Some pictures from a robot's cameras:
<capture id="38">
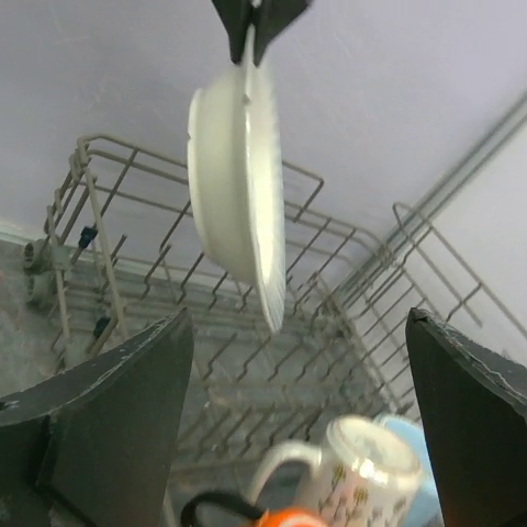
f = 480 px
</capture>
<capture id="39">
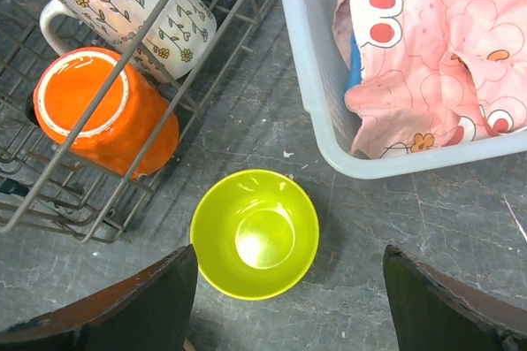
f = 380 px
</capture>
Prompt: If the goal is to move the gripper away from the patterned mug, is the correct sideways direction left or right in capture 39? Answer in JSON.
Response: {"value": "right"}

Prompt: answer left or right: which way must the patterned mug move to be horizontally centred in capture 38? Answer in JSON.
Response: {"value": "left"}

